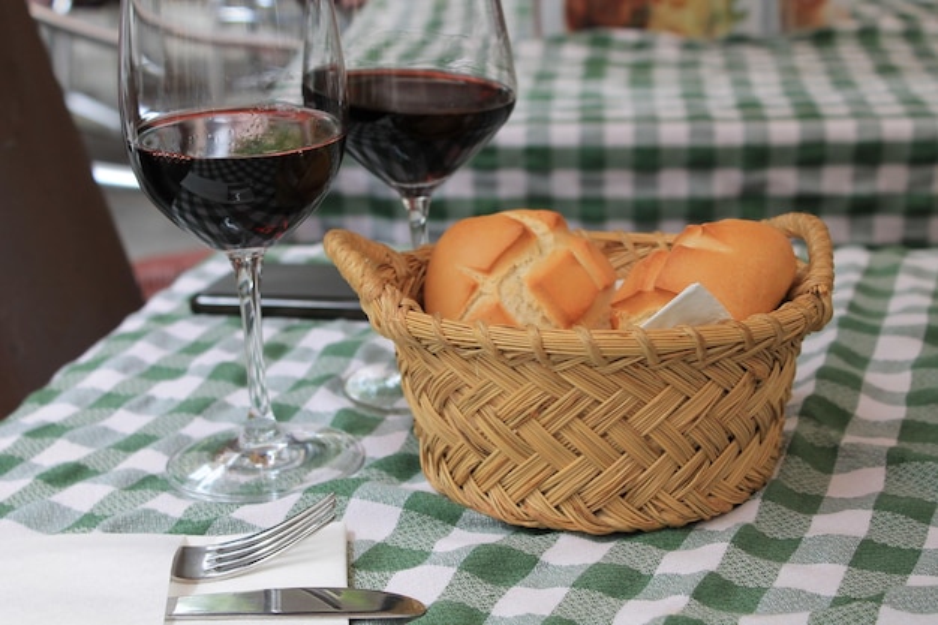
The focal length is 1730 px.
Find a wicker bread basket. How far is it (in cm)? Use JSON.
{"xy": [595, 397], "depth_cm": 74.9}
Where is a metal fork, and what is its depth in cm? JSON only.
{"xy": [250, 546], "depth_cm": 75.1}
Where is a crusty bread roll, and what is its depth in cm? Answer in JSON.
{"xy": [519, 273], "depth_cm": 80.4}
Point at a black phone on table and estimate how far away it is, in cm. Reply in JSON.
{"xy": [286, 294], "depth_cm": 109.9}
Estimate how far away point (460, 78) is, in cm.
95.7
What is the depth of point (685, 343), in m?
0.727
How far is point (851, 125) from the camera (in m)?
1.499
